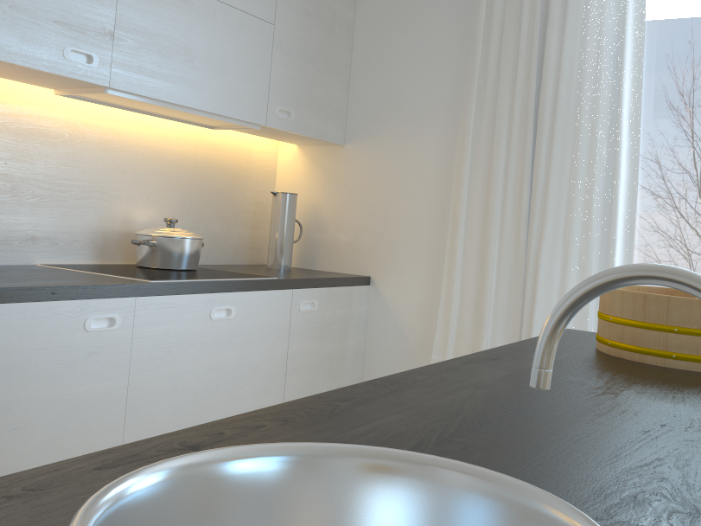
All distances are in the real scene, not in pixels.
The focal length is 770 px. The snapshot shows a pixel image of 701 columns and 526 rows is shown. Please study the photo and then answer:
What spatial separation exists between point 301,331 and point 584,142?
134 cm

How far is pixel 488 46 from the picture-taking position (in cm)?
315

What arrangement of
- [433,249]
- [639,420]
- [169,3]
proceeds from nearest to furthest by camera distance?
1. [639,420]
2. [169,3]
3. [433,249]

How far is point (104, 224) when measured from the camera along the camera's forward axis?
2.94 m

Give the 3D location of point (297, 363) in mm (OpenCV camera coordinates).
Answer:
(-209, 398, 3090)

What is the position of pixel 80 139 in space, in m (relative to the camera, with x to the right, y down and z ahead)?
(-0.99, -0.45, 2.80)

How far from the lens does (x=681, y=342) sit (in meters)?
1.47

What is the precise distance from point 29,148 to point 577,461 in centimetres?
234

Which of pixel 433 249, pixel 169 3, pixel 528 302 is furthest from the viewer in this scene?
pixel 433 249

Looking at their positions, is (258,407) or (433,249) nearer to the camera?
(258,407)

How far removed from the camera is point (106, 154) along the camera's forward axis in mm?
2908

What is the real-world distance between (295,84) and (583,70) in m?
1.18

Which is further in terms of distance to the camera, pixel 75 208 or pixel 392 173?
pixel 392 173

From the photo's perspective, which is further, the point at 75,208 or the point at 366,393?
the point at 75,208

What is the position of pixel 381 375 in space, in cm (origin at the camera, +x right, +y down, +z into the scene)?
(14, 50, 349)

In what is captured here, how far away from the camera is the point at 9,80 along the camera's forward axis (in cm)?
253

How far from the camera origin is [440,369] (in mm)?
1270

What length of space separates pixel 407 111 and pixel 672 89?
1118 mm

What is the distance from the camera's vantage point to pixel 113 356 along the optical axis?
228cm

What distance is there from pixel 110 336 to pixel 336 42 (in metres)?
1.82

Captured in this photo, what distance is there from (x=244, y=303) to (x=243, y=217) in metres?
0.94

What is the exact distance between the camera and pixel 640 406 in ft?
3.62

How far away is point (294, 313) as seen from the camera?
120 inches
